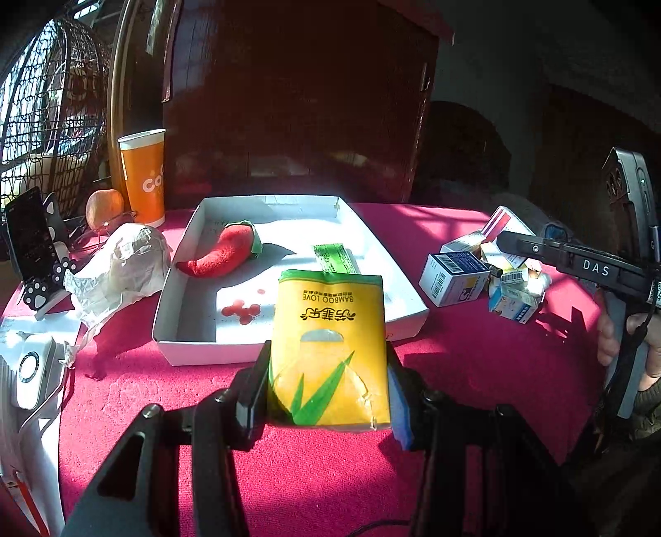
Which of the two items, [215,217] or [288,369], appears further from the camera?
[215,217]

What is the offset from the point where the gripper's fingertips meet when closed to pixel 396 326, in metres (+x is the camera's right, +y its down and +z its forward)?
(0.064, 0.010, 0.097)

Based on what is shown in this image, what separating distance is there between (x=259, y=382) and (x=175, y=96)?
0.489 meters

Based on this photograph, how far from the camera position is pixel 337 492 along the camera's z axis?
0.131 meters

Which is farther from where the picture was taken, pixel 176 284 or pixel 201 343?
pixel 176 284

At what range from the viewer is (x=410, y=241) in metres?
0.437

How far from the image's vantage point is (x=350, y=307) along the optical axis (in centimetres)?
11.1

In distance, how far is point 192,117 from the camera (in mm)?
341

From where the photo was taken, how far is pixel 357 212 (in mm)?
510

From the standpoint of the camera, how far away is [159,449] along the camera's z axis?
0.050 meters

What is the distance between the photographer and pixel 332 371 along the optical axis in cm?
9.4

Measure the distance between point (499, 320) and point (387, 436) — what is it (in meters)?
0.235

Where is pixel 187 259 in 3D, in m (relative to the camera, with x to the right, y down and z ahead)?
(-0.180, -0.025, 0.290)

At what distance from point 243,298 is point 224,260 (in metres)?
0.050

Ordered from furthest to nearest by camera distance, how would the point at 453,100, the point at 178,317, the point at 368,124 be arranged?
1. the point at 453,100
2. the point at 368,124
3. the point at 178,317

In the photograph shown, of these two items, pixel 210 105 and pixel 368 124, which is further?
pixel 368 124

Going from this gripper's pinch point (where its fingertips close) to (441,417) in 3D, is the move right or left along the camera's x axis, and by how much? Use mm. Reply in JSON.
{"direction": "right", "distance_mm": 36}

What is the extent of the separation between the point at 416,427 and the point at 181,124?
1.696ft

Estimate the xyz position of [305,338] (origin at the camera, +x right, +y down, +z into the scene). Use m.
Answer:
(-0.009, 0.024, 0.102)

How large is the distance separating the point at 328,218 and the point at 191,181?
0.281m

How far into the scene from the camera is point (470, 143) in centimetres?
187.6

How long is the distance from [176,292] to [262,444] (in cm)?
17.7

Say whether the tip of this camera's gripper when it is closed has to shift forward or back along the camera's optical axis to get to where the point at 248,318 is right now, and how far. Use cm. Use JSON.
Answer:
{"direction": "forward", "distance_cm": 11.8}

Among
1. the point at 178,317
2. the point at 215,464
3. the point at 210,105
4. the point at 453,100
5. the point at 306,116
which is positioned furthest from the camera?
the point at 453,100

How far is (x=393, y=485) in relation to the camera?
13.6 cm

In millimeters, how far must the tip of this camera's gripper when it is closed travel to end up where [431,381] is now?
143

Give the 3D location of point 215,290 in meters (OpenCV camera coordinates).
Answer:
(-0.130, 0.013, 0.272)
